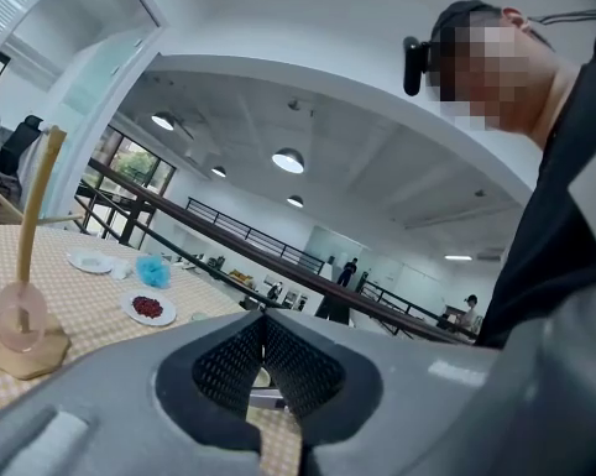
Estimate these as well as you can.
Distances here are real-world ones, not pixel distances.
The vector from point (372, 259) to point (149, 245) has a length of 8.44 meters.
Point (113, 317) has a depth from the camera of 0.29 meters.
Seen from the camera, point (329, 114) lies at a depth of 3.01 meters.
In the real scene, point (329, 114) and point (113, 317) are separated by 3.80 meters, point to point.
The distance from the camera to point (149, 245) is 5.83 meters.
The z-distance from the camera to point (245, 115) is 3.68 meters.
